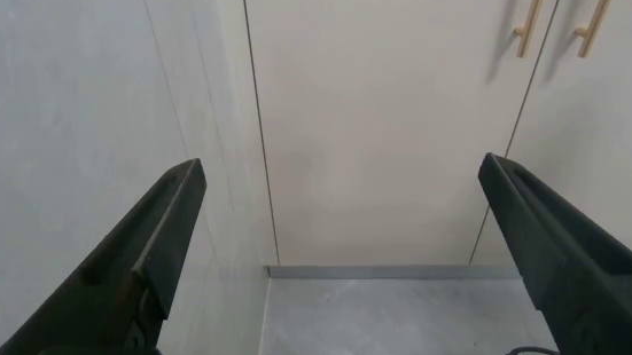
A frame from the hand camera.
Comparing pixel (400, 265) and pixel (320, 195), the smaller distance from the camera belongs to pixel (320, 195).
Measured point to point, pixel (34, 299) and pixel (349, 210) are 55.0 centimeters apart.
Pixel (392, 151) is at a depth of 60.8 centimeters.
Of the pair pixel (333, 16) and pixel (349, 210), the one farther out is pixel (349, 210).
